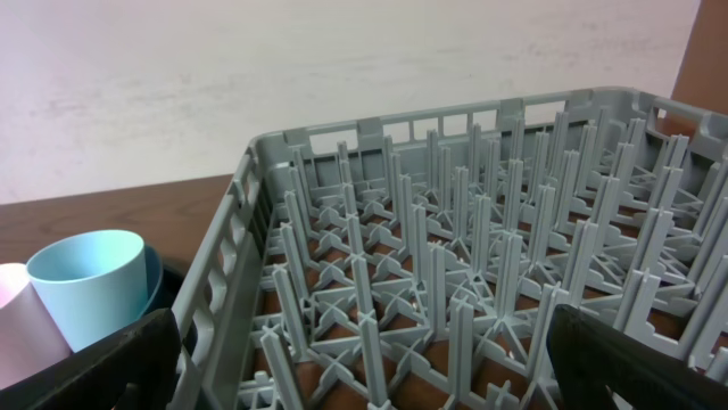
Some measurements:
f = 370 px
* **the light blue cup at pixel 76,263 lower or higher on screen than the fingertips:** higher
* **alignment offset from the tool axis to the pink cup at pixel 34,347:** 24.0 cm left, 13.7 cm down
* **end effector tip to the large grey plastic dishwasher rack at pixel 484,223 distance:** 25.3 cm
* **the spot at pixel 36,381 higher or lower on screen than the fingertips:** lower
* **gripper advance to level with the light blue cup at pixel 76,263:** 17.7 cm
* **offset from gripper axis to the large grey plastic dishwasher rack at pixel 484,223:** 10.6 cm right, 7.9 cm down
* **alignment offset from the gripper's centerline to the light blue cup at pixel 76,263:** 23.2 cm left, 9.7 cm down
